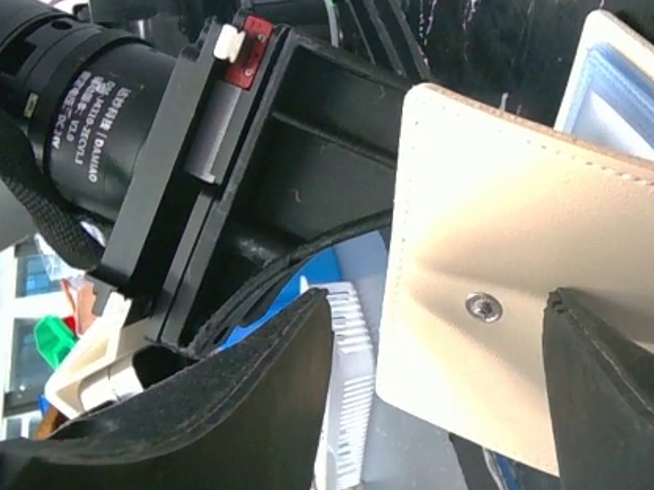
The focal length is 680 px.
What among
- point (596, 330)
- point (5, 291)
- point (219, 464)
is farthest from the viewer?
point (5, 291)

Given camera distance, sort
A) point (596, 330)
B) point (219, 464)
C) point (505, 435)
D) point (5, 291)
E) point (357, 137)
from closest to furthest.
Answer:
point (219, 464), point (596, 330), point (505, 435), point (357, 137), point (5, 291)

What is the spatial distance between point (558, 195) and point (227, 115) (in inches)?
4.24

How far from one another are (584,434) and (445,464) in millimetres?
301

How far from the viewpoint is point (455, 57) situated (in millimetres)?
280

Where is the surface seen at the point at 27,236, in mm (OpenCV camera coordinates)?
(-438, -15, 1104)

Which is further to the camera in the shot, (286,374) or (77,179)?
(77,179)

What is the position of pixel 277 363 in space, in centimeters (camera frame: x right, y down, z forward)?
(-0.7, 1.7, 10.3)

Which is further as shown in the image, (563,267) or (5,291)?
(5,291)

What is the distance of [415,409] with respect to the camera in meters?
0.175

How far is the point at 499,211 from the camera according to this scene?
135mm

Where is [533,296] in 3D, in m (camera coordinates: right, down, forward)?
(0.045, 0.011, 0.143)

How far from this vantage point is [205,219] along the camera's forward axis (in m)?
0.206

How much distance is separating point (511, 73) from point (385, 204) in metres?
0.071

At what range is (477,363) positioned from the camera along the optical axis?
15.9cm

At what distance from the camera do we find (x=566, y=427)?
117 millimetres

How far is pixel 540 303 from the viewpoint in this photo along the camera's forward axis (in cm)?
14.3

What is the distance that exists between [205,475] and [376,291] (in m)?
0.427

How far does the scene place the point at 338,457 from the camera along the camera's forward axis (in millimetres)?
664

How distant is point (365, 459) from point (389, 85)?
0.517 metres

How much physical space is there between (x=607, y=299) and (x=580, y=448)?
0.042m

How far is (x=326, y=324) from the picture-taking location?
14.0 cm

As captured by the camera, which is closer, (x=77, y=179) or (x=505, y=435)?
(x=505, y=435)
